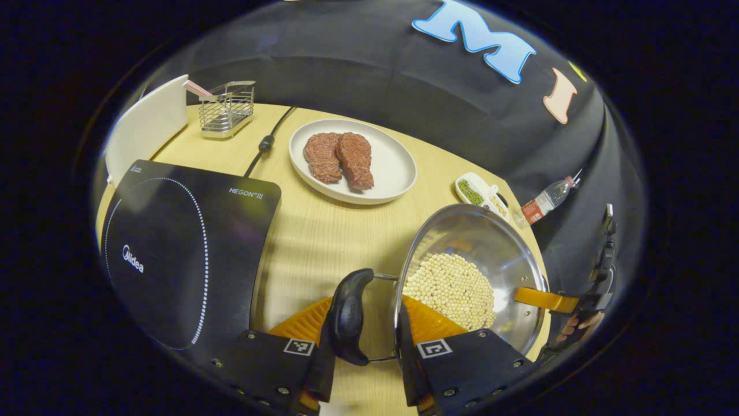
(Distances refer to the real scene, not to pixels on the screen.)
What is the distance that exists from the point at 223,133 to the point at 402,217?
0.347 meters

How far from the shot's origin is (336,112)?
0.414m

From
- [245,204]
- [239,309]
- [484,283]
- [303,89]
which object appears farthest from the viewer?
[303,89]

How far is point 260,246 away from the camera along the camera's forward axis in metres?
0.125

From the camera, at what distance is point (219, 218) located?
120 mm

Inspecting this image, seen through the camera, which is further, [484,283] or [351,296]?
[484,283]

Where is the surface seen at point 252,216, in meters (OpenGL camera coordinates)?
(-0.100, -0.004, -0.135)

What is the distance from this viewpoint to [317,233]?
0.203 metres

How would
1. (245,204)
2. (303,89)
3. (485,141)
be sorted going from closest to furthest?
(245,204), (303,89), (485,141)

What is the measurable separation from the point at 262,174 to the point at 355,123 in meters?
0.218

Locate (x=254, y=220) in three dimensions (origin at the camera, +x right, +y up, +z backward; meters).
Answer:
(-0.097, -0.007, -0.135)

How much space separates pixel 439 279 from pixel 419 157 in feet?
1.010

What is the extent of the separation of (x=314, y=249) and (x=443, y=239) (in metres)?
0.159

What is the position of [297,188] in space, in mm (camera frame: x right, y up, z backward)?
(-96, 37, -230)

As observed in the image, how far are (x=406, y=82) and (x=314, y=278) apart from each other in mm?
497

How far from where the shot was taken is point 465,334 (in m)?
0.066

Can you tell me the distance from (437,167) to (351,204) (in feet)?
0.864

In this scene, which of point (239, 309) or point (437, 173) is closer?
point (239, 309)

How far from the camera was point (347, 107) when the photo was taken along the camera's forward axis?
0.403 m

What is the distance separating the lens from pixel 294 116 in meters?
0.337

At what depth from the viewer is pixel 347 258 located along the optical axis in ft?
0.648

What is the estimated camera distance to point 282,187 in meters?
0.223

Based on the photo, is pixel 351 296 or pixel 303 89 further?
pixel 303 89
